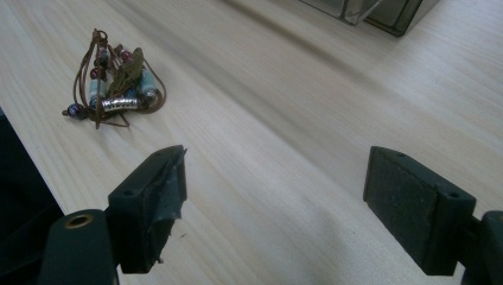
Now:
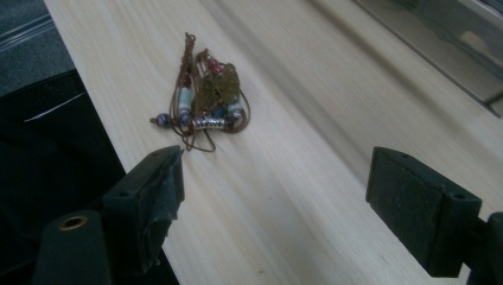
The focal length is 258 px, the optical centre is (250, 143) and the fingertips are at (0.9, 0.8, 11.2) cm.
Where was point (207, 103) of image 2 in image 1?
[119, 86]
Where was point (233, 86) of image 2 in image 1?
[142, 67]
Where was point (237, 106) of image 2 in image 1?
[151, 86]
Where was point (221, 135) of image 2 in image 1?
[137, 116]
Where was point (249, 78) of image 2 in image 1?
[164, 65]
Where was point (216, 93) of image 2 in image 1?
[126, 75]
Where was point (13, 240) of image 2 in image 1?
out of view
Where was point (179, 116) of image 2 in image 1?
[90, 102]
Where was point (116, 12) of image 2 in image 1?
[31, 27]
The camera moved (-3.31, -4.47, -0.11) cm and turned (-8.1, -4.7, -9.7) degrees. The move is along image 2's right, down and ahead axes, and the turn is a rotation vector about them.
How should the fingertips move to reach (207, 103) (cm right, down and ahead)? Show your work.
In image 1: (119, 86)
Lens distortion: small
Corrected for the turn = (119, 86) rotated by (8.1, 4.7, 9.7) degrees = (154, 29)
Shift in y = 29 − 103 = -74 px
Pixels from centre = 29 − 143 = -114 px
Depth = (focal length × move down − pixels from centre × move ahead) / shift = (258 × (-4.47) − (-114) × (-0.11)) / (-74) = (-1153.26 − 12.54) / (-74) = -1165.8 / (-74) = 15.8 cm
Right of the camera = (x − centre x) × depth / focal length = (207 − 250) × 15.8 / 258 = -2.6 cm
Down from the camera = (y − centre y) × depth / focal length = (103 − 143) × 15.8 / 258 = -2.4 cm
Offset = (right, down, depth) − fingertips = (-2.6, -2.4, 15.8) − (0.9, 0.8, 11.2) = (-3.5, -3.2, 4.6) cm
Between the fingers? no
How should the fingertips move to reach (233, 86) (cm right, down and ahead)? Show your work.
In image 1: (142, 67)
Lens distortion: small
Corrected for the turn = (142, 67) rotated by (8.1, 4.7, 9.7) degrees = (178, 12)
Shift in y = 12 − 86 = -74 px
Pixels from centre = 12 − 143 = -131 px
Depth = (focal length × move down − pixels from centre × move ahead) / shift = (258 × (-4.47) − (-131) × (-0.11)) / (-74) = (-1153.26 − 14.41) / (-74) = -1167.67 / (-74) = 15.8 cm
Right of the camera = (x − centre x) × depth / focal length = (233 − 250) × 15.8 / 258 = -1.0 cm
Down from the camera = (y − centre y) × depth / focal length = (86 − 143) × 15.8 / 258 = -3.5 cm
Offset = (right, down, depth) − fingertips = (-1.0, -3.5, 15.8) − (0.9, 0.8, 11.2) = (-1.9, -4.3, 4.6) cm
Between the fingers? no
